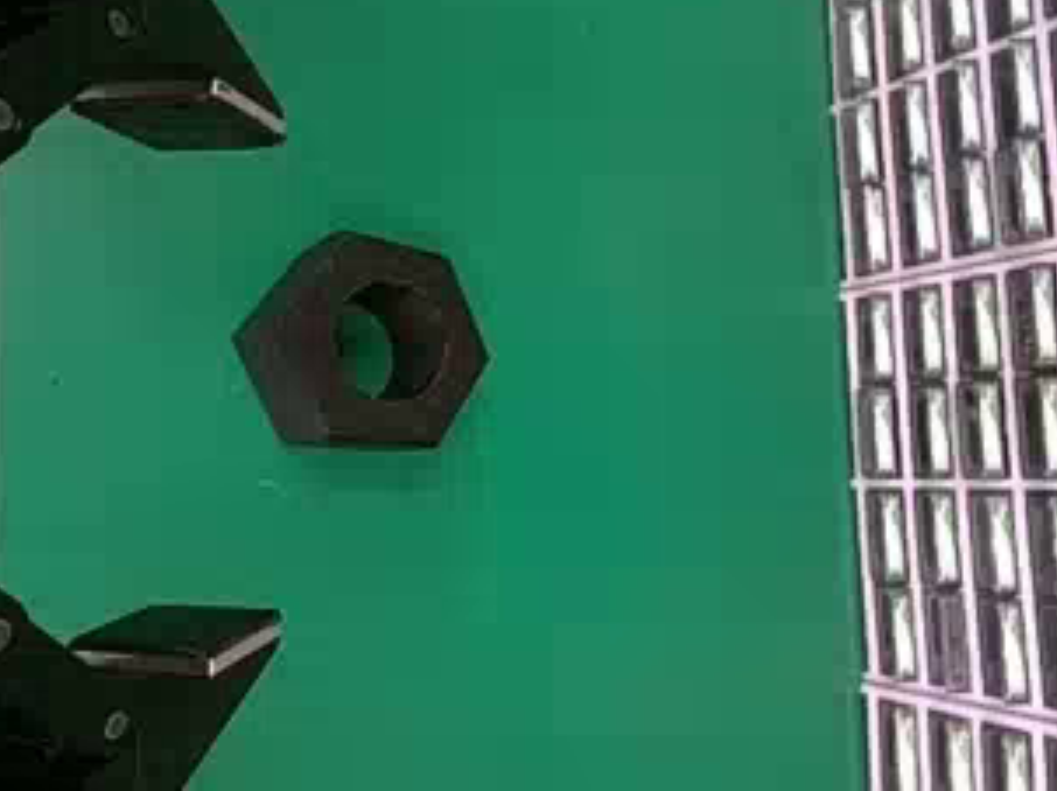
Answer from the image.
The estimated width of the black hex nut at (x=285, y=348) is 10.0 cm.
